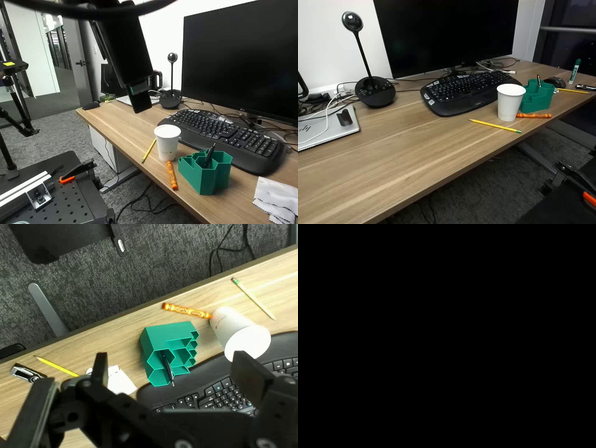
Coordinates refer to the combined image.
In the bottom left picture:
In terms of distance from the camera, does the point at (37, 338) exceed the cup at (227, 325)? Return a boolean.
True

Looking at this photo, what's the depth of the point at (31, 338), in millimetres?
Roughly 1340 millimetres from the viewpoint.

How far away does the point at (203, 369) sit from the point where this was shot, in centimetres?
Somewhere near 63.6 centimetres.

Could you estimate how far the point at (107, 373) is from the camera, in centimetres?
Maybe 14.5 centimetres.

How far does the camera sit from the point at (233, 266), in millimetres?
1374 millimetres from the camera.

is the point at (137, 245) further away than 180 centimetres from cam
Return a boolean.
False

